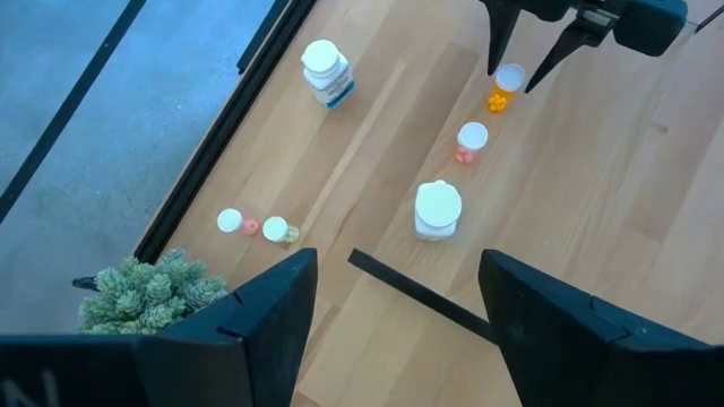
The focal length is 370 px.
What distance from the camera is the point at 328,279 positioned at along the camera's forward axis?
44.6 centimetres

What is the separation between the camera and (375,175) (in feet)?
1.517

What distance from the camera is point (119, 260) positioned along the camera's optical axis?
136.9 cm

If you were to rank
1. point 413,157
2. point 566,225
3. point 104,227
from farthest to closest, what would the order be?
1. point 104,227
2. point 413,157
3. point 566,225

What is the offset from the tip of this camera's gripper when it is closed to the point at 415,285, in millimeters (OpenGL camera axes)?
(26, -36, -149)

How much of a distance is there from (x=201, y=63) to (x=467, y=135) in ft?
4.775

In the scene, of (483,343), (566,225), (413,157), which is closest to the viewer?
(566,225)

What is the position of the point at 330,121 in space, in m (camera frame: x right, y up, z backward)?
(-0.045, 0.113, -0.483)

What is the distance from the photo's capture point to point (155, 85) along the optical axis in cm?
149.3

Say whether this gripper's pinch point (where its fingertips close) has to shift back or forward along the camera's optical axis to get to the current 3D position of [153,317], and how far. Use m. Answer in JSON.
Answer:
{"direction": "forward", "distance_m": 0.212}

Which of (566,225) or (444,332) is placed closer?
(566,225)

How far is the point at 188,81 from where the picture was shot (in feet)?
4.825

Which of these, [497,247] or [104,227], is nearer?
[497,247]

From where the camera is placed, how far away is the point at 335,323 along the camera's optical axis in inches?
17.16

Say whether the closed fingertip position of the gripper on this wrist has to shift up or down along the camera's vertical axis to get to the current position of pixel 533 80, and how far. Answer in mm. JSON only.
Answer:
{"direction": "up", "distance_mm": 139}

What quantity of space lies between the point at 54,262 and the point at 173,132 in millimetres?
685

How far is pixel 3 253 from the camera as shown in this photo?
4.765 feet

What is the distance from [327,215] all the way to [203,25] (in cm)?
144.6

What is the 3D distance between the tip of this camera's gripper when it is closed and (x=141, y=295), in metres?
0.324

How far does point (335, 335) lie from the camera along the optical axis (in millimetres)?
433

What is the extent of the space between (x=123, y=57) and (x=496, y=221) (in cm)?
176.8

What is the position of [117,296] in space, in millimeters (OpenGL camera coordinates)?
(-230, -83, -336)

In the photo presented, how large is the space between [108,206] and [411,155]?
1.435m

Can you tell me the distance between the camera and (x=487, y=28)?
479 mm

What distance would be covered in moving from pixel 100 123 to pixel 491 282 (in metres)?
1.841

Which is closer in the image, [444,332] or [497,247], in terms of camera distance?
[497,247]

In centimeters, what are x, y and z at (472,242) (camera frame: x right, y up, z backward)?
(11.4, -3.7, -39.0)
